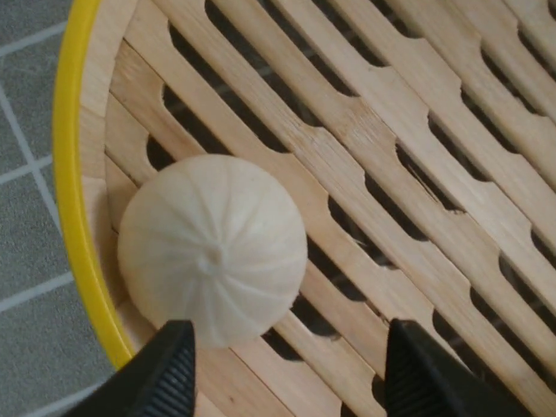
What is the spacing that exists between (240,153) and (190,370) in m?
0.083

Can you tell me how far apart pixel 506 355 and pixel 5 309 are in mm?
175

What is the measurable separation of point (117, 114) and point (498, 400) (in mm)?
130

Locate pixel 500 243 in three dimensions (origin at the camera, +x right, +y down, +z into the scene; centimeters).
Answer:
(7.5, 1.2, 18.2)

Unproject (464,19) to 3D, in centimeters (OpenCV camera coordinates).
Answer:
(6.2, -6.3, 18.2)

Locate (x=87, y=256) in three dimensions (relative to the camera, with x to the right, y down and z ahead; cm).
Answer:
(-4.7, 1.2, 13.3)

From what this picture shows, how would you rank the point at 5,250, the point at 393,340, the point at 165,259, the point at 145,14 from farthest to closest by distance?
the point at 5,250
the point at 145,14
the point at 165,259
the point at 393,340

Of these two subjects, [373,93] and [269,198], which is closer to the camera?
[269,198]

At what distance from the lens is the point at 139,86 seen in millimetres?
170

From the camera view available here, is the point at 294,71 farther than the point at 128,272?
Yes

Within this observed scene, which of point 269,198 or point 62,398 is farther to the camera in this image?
point 62,398

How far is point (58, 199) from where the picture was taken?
0.134 meters

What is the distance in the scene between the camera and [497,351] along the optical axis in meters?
0.182

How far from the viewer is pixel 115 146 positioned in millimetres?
163

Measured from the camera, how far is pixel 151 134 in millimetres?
171

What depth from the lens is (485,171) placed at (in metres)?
0.183

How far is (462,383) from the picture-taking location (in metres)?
0.089

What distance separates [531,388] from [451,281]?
45 mm

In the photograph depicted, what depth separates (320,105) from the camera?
177 millimetres

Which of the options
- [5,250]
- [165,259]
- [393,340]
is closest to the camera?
[393,340]

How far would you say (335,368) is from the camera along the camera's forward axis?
0.581ft

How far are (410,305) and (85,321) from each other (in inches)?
4.56

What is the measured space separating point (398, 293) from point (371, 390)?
3.3cm
